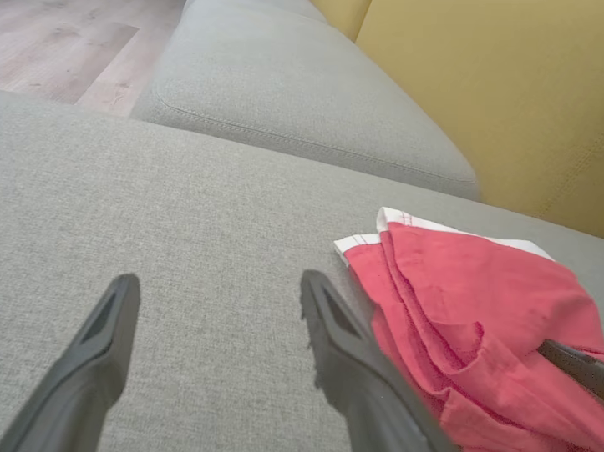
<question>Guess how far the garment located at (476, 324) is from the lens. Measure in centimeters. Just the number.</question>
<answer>21.3</answer>
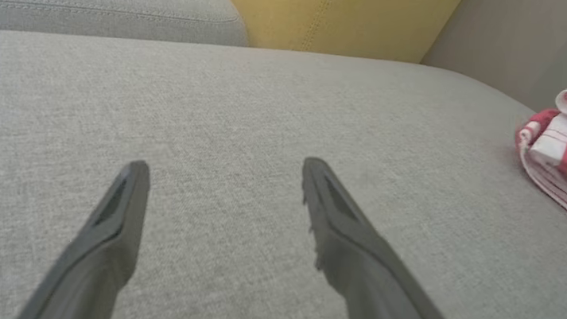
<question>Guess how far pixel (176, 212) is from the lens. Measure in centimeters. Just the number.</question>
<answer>14.8</answer>
